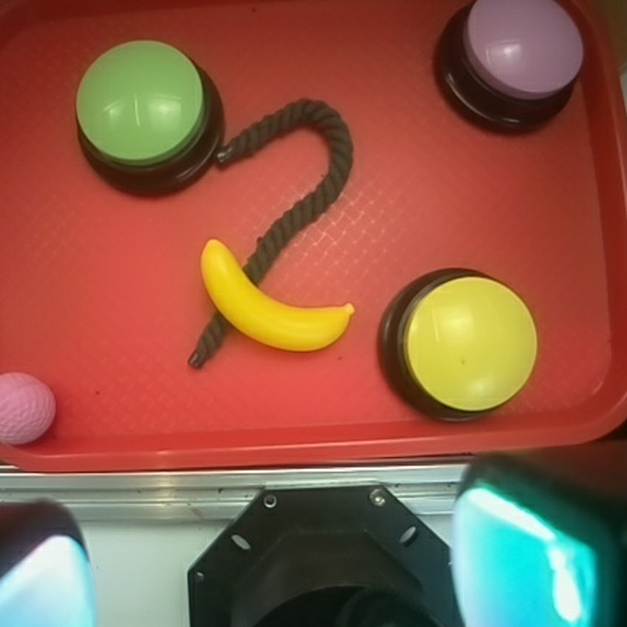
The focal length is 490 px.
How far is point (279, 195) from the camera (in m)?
0.283
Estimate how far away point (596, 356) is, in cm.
28.2
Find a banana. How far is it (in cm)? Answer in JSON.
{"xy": [273, 309], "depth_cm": 25.9}
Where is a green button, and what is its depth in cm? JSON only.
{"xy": [142, 104], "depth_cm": 25.2}
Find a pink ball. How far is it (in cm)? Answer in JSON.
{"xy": [15, 409], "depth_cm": 24.8}
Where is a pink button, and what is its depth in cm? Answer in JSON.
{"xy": [519, 52], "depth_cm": 25.8}
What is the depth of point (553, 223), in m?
0.285
